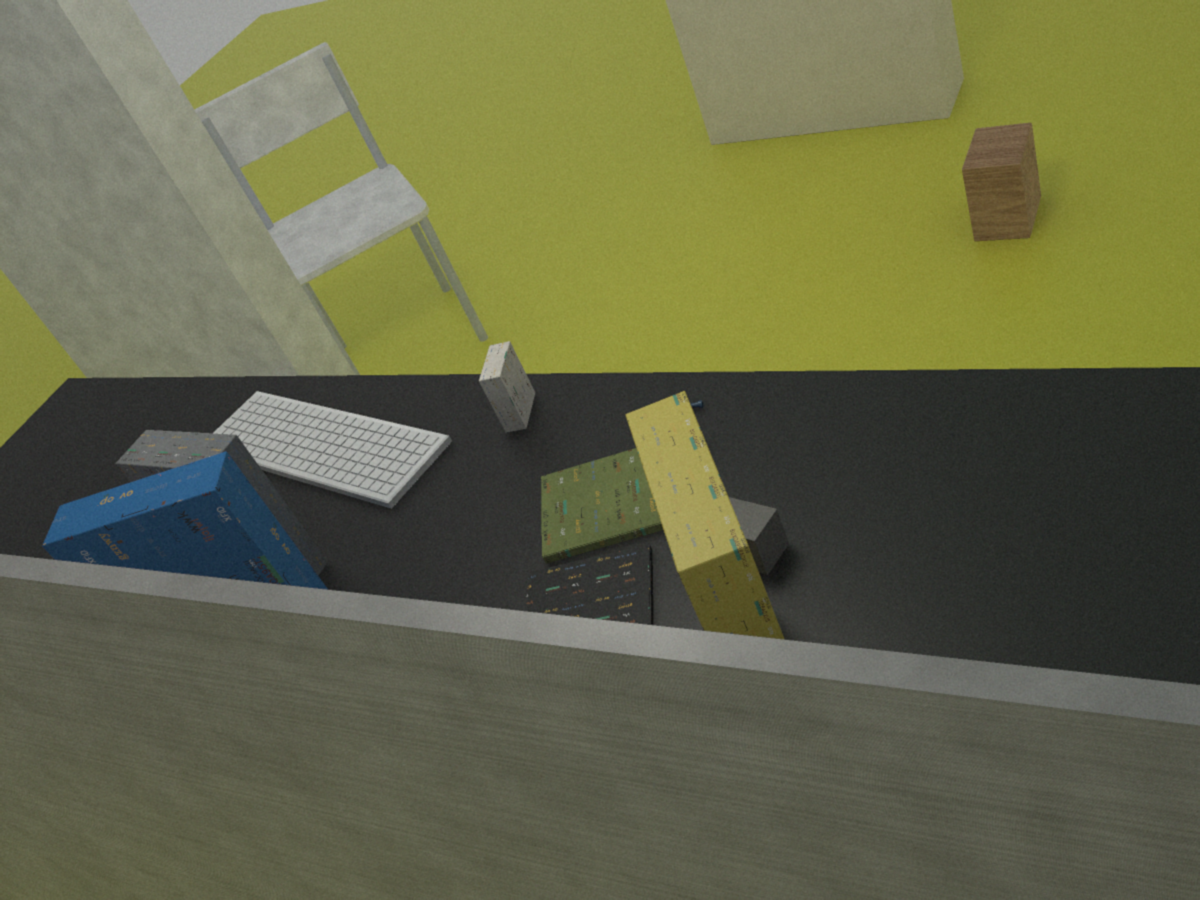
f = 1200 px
How far into the scene is the spot at (344, 477), counting from the camera?
1.61 metres.
The box at pixel (507, 386) — depth?
1.54 metres.
From the camera, how far is the keyboard at pixel (334, 447)?
1.68 metres.
Given 0.7 metres, is the spot at (485, 380) nearer the camera than that? Answer yes or no.
No.
